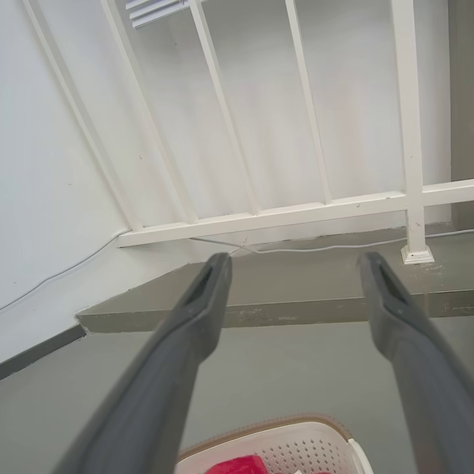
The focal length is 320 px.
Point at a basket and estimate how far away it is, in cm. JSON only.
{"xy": [302, 443], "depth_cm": 44.5}
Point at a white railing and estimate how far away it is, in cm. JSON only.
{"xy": [273, 218], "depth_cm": 83.0}
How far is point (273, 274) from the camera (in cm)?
91.8
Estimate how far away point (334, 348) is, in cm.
71.5
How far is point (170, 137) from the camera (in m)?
0.998
